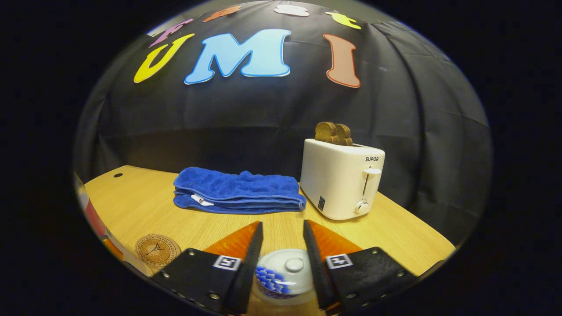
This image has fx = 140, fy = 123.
The point at 349,130 — depth? Roughly is fine. Say it as you would aloud. Twenty-nine centimetres.
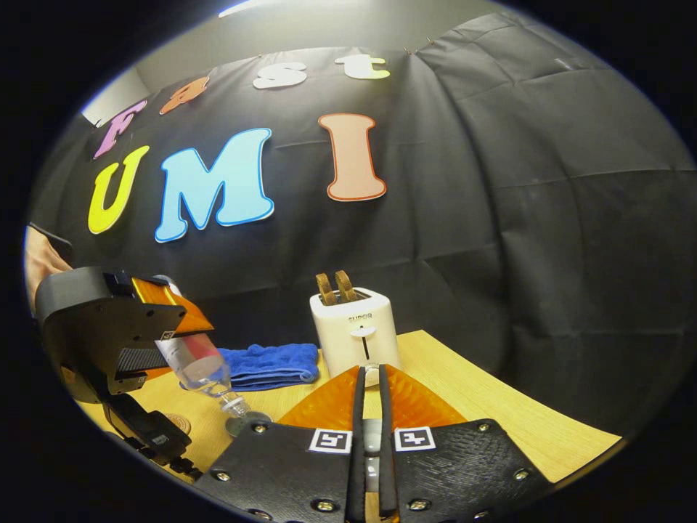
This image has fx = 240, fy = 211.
The point at 329,168 — depth? Roughly is fine. Say it as you would aloud. Fifty-six centimetres.
